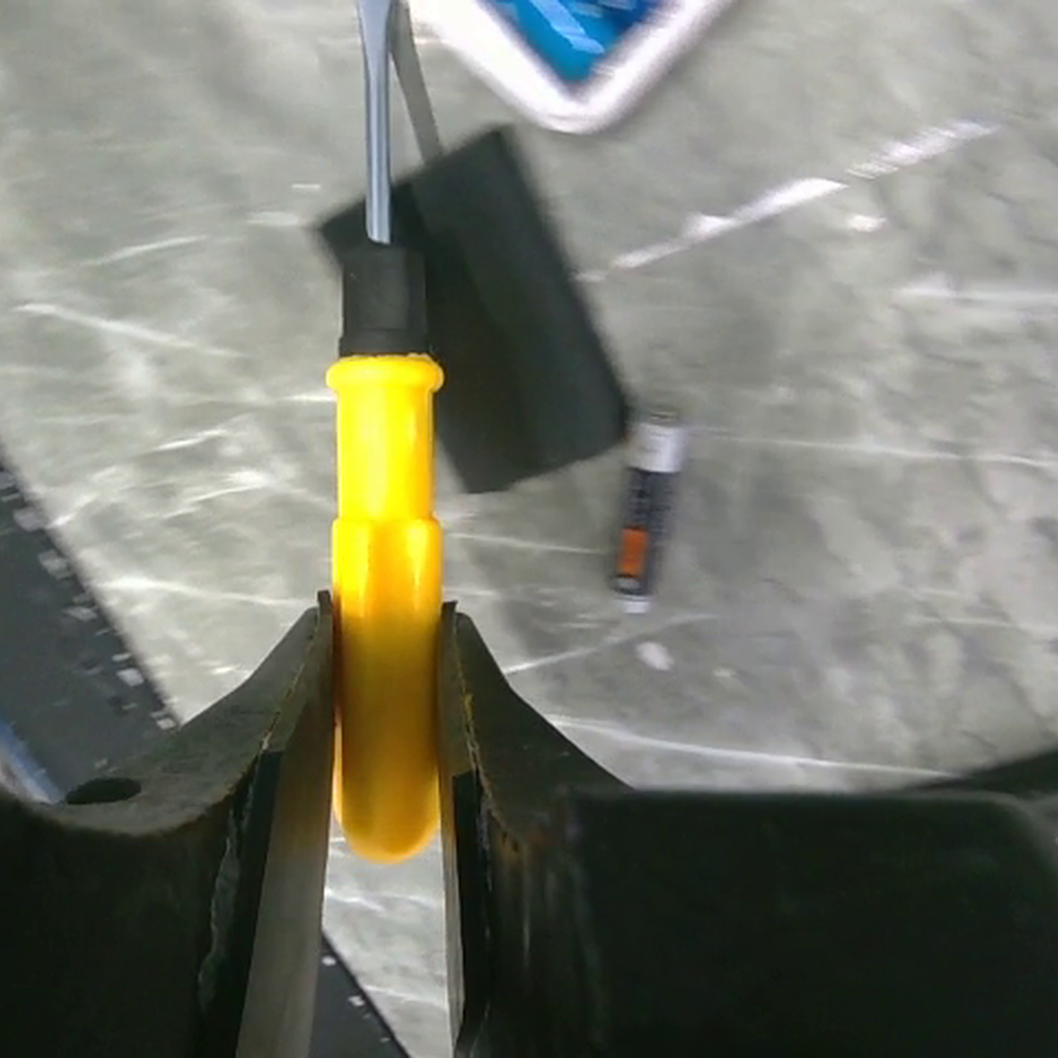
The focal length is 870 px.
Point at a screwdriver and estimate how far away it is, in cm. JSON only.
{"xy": [386, 578], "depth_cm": 13.4}
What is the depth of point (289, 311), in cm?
17.6
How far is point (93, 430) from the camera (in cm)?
20.4
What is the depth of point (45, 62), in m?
0.164
